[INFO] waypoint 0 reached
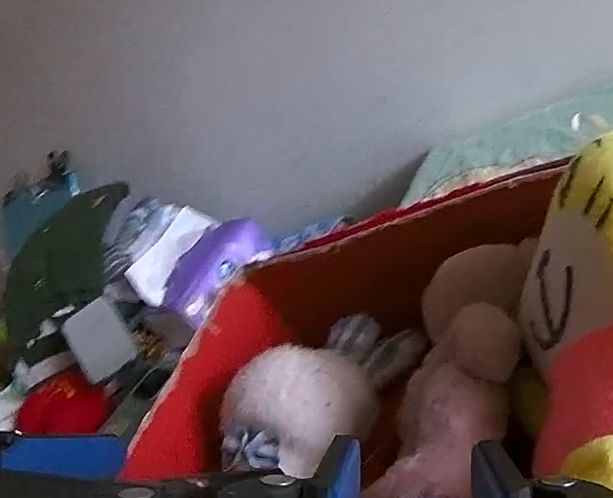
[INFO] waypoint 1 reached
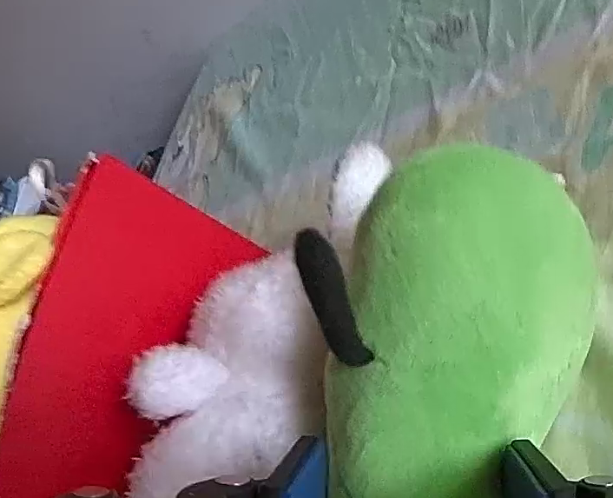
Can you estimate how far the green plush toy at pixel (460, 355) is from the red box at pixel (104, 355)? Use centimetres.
14.7 centimetres.
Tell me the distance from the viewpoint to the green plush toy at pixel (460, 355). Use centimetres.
12.1 centimetres.
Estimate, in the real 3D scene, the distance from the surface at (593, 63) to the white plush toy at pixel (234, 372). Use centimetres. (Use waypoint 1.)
18.4 centimetres.
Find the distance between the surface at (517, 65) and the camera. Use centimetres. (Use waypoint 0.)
64.7 centimetres.
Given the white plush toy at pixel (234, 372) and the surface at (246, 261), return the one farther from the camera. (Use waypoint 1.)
The surface at (246, 261).
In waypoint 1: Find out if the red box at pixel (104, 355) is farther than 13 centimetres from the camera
Yes.
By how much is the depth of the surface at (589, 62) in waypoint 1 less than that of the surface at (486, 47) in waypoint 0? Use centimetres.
40.9 centimetres.
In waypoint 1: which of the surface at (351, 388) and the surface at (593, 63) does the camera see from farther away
The surface at (593, 63).
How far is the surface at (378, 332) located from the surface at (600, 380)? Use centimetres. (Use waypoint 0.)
20.6 centimetres.
